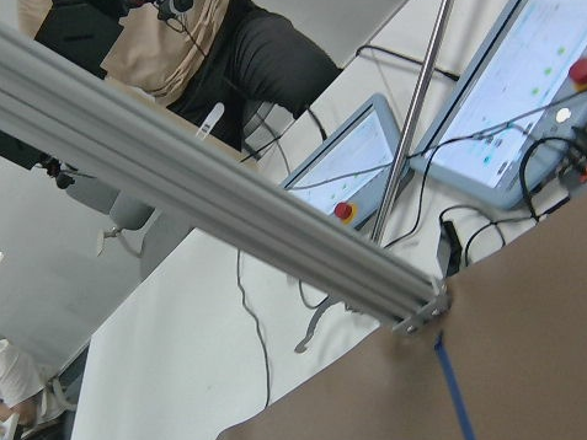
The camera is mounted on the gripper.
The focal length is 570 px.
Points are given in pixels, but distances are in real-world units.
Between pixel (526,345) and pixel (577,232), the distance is 4.4 inches.
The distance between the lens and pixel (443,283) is 23.8 inches.
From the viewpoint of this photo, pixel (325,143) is 42.1 inches away.
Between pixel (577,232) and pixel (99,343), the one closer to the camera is pixel (577,232).
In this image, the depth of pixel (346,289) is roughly 21.0 inches.
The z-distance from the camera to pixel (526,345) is 20.1 inches.
